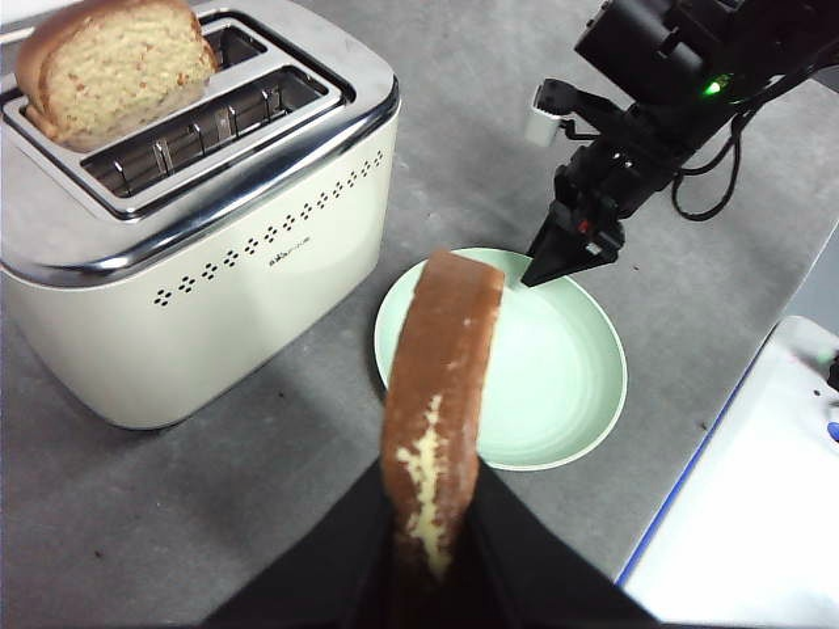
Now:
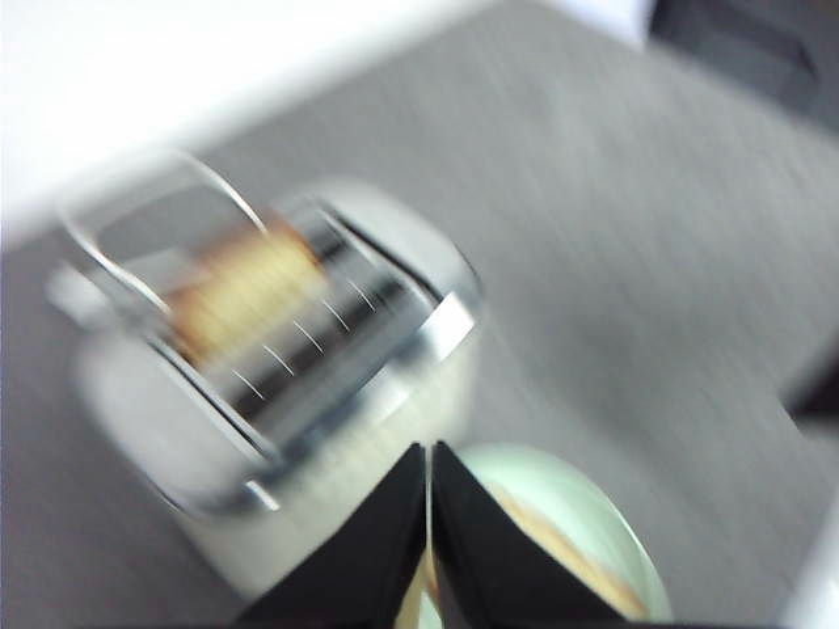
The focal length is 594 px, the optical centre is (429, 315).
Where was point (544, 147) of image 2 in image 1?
[482, 31]
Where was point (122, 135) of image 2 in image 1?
out of view
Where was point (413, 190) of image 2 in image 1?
hidden
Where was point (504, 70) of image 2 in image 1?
out of view
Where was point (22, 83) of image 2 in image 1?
out of view
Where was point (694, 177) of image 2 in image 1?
hidden
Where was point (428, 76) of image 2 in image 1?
out of view
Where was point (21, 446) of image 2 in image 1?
out of view
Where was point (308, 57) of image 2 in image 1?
out of view
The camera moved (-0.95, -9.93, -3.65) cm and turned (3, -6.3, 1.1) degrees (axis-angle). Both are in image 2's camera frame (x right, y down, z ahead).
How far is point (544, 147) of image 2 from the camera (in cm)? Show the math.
Match in image 1: (482, 31)
Lens distortion: small
Corrected for the turn = (482, 31) rotated by (-3, 6.3, -1.1) degrees = (542, 63)
Parallax in y = 63 - 147 = -84 px
Pixels from centre = 63 - 315 = -252 px
Depth = (focal length × move down - pixels from centre × move ahead) / parallax = (594 × (-9.93) - (-252) × (-3.65)) / (-84) = (-5898.42 - 919.8) / (-84) = -6818.22 / (-84) = 81.2 cm
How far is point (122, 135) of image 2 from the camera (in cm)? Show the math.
Match in image 1: out of view, so can't triangulate
Estimated depth ≈ 70.5 cm
